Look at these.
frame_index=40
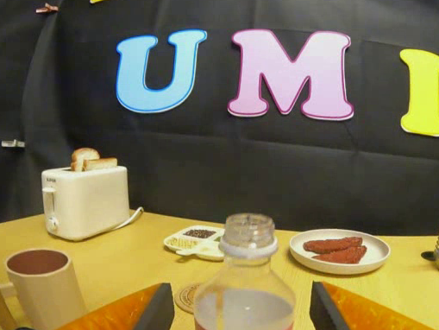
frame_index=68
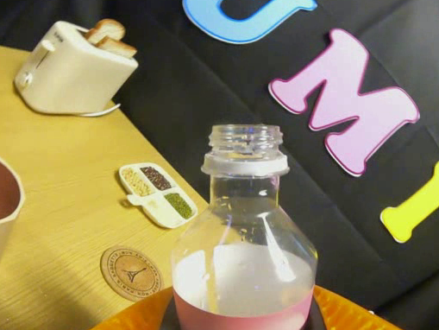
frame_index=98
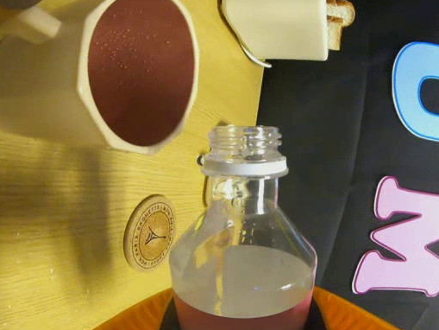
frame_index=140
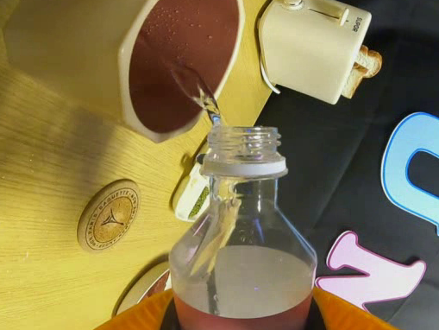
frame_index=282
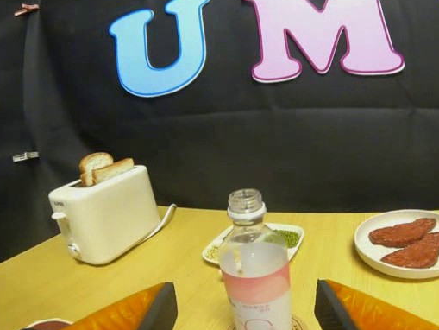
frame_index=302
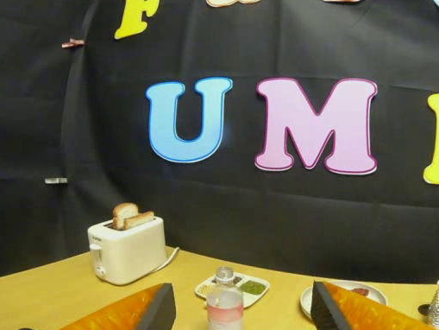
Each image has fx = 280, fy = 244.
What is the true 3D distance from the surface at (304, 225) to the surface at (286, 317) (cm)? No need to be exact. 34
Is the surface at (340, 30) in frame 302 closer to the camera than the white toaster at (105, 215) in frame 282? No
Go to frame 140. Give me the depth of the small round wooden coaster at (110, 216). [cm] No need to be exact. 28
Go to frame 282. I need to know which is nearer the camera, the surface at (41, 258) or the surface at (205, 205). surface at (41, 258)
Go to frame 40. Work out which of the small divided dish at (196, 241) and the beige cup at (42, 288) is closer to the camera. beige cup
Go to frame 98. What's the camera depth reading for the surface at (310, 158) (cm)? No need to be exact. 64
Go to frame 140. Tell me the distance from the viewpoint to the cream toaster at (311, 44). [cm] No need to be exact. 34
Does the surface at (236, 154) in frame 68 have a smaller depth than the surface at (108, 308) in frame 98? Yes
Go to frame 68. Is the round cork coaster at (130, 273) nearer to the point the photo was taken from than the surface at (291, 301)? No
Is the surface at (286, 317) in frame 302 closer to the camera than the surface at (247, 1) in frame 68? Yes
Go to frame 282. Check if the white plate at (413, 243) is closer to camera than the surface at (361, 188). Yes
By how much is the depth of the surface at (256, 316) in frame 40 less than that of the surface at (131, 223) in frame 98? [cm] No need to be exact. 14
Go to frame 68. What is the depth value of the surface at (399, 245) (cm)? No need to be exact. 69
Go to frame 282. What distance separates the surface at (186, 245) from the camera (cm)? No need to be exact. 52
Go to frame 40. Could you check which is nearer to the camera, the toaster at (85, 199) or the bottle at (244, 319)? bottle
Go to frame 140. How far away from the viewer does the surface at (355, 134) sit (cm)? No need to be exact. 63
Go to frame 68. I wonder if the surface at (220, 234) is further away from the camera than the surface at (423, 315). No
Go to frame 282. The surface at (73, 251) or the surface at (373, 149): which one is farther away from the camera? surface at (373, 149)
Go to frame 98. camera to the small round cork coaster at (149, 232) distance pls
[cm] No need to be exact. 29
